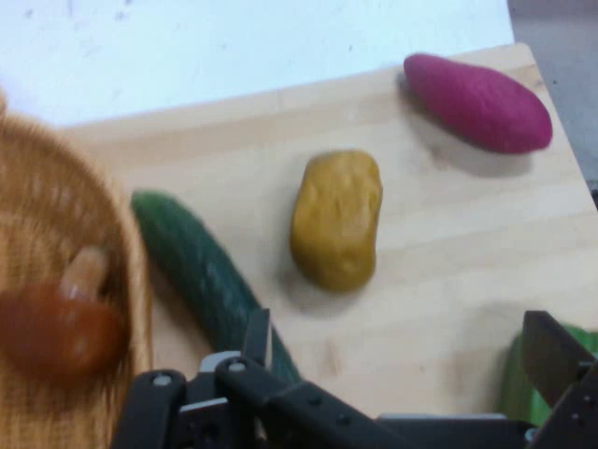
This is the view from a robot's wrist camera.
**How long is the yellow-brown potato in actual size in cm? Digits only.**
9.0

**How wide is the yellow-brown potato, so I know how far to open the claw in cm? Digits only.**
5.1

